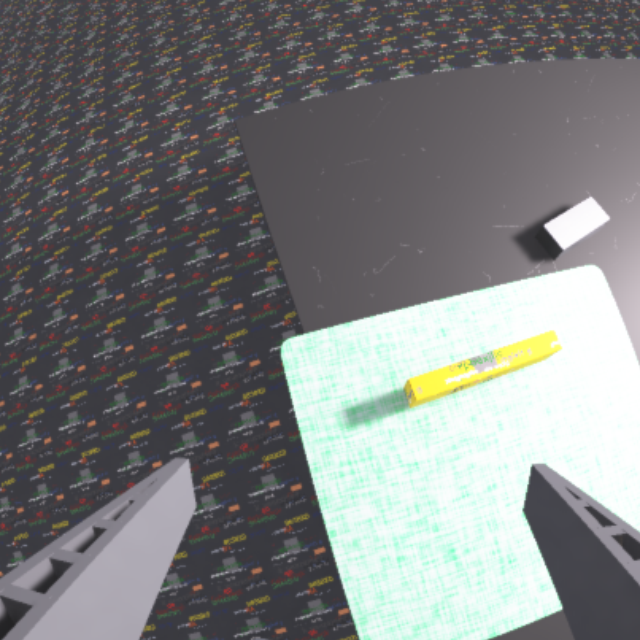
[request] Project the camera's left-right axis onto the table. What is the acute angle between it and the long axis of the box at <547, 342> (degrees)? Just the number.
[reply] 17
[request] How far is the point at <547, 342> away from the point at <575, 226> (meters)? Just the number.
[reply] 0.17
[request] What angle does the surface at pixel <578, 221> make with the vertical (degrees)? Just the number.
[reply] 90
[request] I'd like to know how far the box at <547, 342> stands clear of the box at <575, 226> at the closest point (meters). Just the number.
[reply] 0.11
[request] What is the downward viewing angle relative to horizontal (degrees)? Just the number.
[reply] 70
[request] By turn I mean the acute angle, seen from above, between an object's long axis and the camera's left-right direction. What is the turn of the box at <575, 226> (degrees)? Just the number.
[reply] 32
